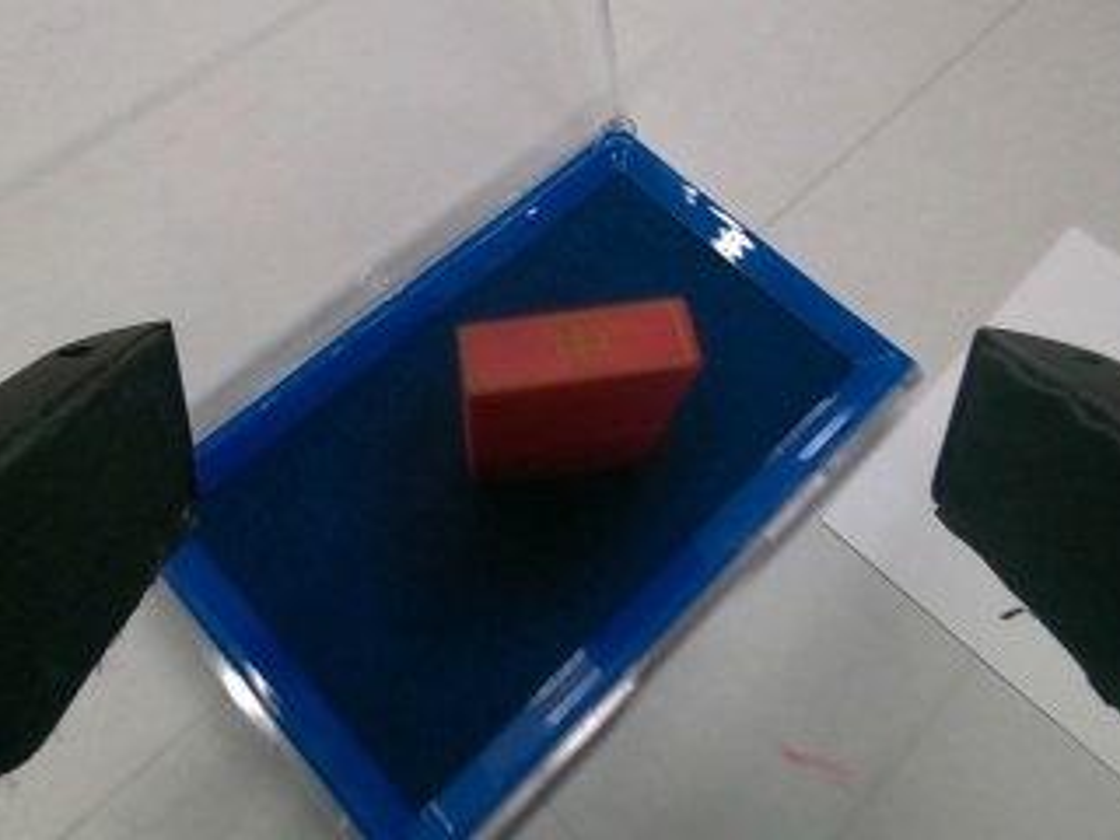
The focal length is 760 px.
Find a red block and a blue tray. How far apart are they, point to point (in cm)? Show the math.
Red block: pixel (579, 376), depth ≈ 10.8 cm
Blue tray: pixel (435, 614), depth ≈ 13.1 cm
Gap in the image plane ≈ 4.6 cm
Depth gap = 13.1 − 10.8 = 2.3 cm
Straight-line distance = √(gap in the image plane² + depth gap²) = √(4.6² + 2.3²) = 5.1 cm
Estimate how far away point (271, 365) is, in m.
0.164
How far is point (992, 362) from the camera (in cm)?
8.0
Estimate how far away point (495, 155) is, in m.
0.188
